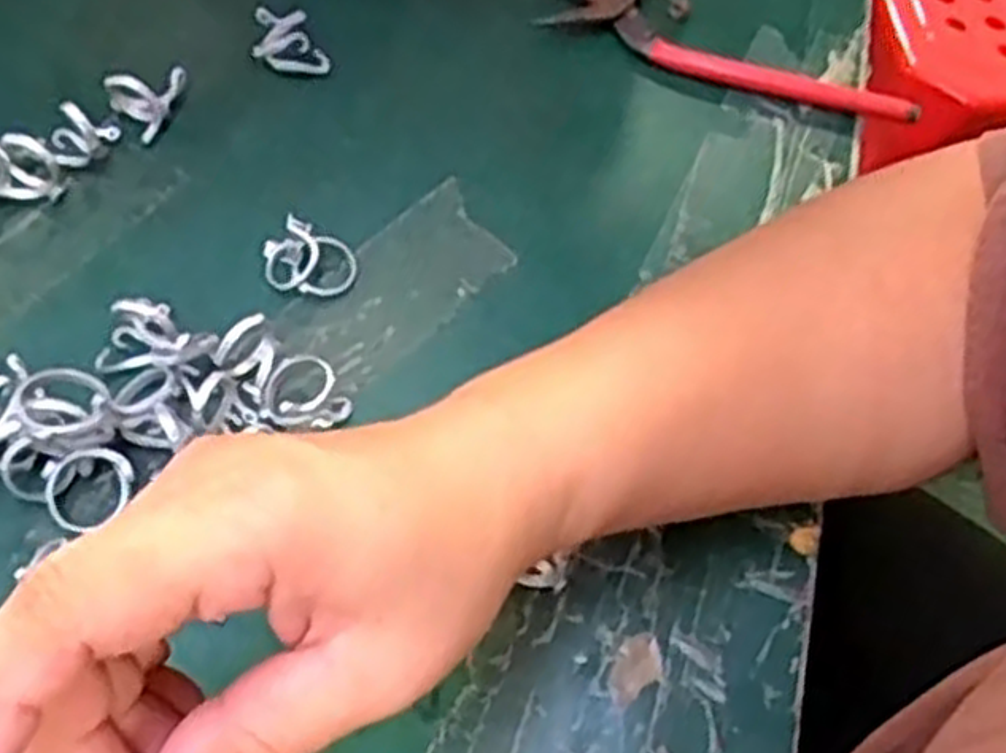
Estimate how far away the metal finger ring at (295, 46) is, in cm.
40.1
